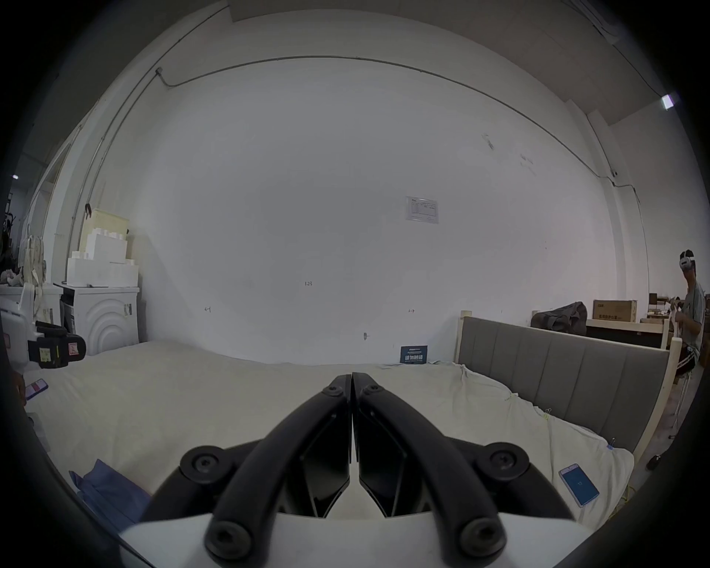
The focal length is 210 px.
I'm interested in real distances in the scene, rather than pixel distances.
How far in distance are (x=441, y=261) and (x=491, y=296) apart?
1.552ft

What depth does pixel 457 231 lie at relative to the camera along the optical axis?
49.81 inches

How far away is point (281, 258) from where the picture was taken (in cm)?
114.6

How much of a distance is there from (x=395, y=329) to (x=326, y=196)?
88.8 cm

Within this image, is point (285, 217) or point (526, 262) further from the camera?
point (526, 262)

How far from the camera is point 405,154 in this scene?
48.93 inches

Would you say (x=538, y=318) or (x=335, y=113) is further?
(x=335, y=113)

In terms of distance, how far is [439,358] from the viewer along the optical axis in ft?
4.020

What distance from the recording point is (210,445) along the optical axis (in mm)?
349

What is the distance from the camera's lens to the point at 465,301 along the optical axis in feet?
4.118

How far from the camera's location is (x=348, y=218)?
119.2cm

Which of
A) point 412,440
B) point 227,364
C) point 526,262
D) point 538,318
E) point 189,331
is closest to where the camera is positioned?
point 412,440

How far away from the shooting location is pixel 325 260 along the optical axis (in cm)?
117.2

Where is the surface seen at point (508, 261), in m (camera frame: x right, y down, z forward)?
(1.156, -0.170, 1.309)

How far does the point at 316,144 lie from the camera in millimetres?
1180

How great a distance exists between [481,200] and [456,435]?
1496 mm

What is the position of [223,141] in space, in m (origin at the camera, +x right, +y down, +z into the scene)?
(-0.969, -1.050, 1.111)

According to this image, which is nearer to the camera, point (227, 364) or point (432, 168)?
point (227, 364)

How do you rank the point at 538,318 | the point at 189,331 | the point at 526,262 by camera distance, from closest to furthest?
the point at 538,318 < the point at 189,331 < the point at 526,262

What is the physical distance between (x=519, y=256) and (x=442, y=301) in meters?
0.830

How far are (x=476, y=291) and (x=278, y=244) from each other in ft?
4.248

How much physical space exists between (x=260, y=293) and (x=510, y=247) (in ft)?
5.833

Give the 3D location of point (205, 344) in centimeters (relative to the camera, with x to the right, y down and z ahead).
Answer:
(-94.1, 38.0, 107.4)
